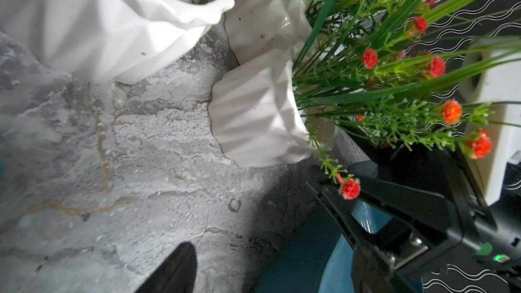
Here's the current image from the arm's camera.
Q1. From which side should air be blown at the potted gypsophila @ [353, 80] to move it away from the photo's middle, left or right?
A1. Left

Q2. Would the right arm have the shorter reach to the potted gypsophila, if arms stood at the photo's left and right edges?
A2. Yes

